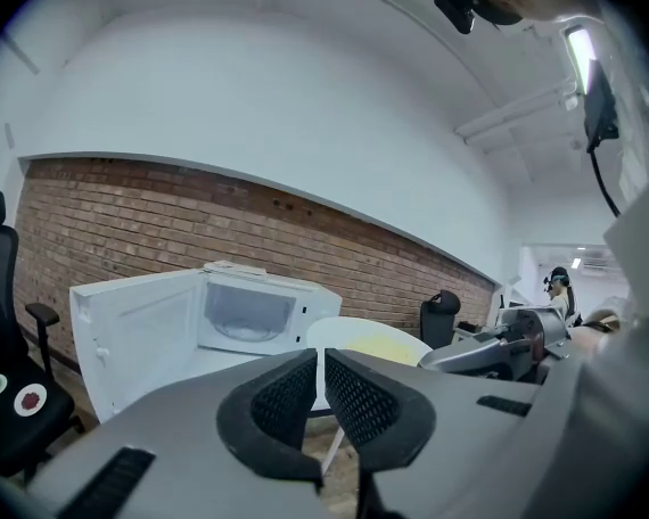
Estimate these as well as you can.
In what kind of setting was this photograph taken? An indoor room
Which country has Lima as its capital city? Lima is the capital city of Peru.
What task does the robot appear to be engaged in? The robot appears to be carrying out a task involving the appliance with the open door.
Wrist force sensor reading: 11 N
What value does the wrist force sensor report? 11 N
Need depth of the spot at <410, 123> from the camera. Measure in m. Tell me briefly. Approximately 1.069 metres.
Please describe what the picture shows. A wide-angle view shows dark gripper fingers in front of an open white microwave and a round white table, with a brick wall, black chairs, robotic equipment and a person in the background.
